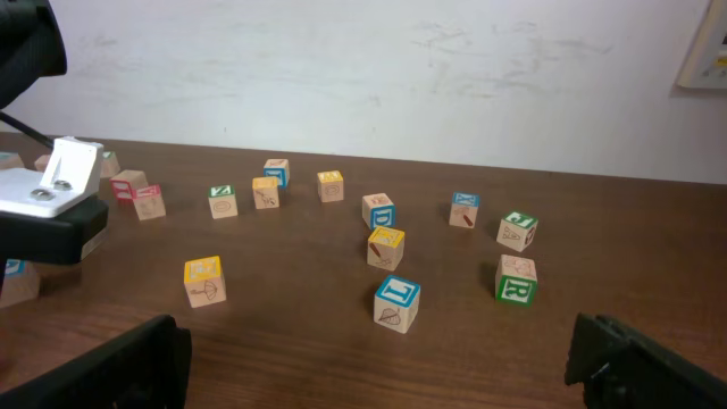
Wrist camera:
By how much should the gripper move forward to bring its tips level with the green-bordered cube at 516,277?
0.204 m.
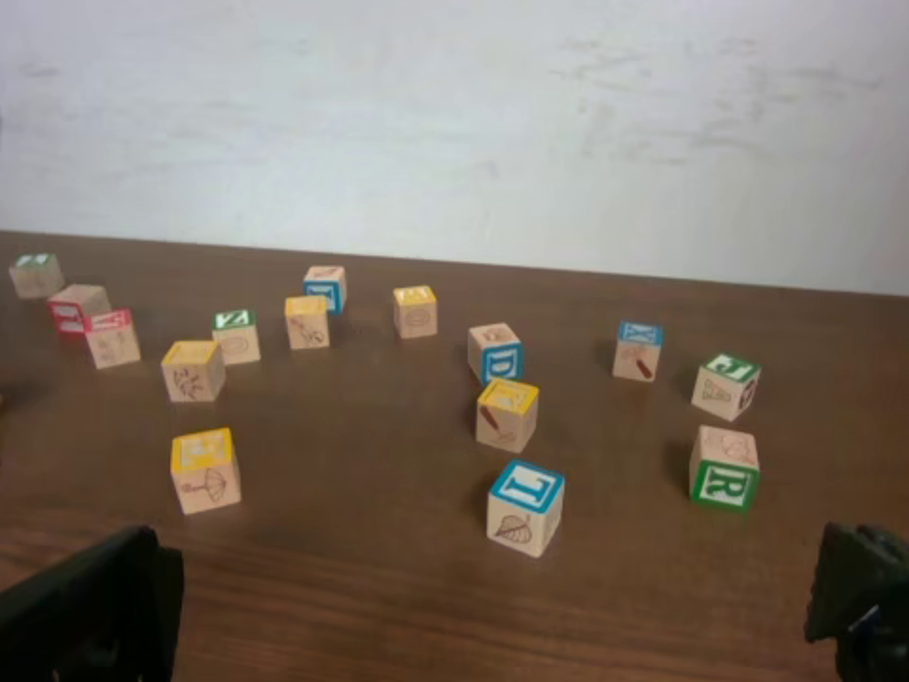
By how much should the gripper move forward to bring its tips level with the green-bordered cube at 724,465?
0.203 m.
